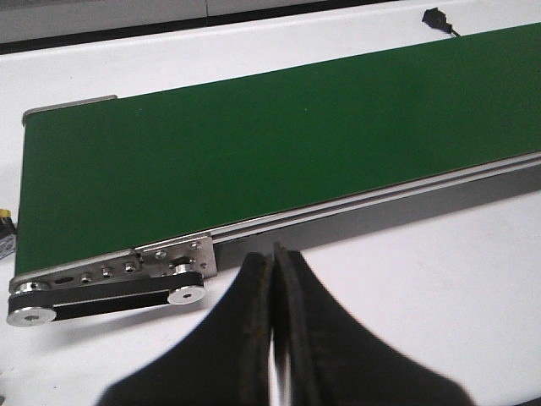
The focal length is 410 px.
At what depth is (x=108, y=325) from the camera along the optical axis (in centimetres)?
32.4

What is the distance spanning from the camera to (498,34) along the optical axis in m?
0.431

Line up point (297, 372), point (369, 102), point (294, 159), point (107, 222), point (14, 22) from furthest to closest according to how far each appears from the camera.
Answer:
point (14, 22) > point (369, 102) > point (294, 159) > point (107, 222) > point (297, 372)

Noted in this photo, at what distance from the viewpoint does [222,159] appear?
0.331 m

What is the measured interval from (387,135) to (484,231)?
130 millimetres

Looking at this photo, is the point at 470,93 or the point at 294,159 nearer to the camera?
the point at 294,159

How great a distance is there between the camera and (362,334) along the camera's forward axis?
7.3cm

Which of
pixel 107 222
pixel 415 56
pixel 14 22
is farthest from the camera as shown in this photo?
pixel 14 22

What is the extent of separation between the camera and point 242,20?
561 millimetres

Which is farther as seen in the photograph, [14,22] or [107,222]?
[14,22]

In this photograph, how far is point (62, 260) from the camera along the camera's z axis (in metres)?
0.279

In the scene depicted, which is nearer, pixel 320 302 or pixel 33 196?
pixel 320 302

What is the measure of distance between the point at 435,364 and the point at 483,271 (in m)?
0.094

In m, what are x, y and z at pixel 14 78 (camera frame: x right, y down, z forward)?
(-0.297, -0.123, 0.484)

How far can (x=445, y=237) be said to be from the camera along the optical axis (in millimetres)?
374

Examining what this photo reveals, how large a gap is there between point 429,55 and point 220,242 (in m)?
0.276

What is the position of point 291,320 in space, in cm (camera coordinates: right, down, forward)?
(0.4, 2.7, 8.3)

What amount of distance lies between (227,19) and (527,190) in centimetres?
41.0

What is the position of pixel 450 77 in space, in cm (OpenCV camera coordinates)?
(16.8, -10.0, 39.1)

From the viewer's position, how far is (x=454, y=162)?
13.08 inches

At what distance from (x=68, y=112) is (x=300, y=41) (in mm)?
303

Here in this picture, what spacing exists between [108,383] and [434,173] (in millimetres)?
290

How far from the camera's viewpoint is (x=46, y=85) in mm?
478
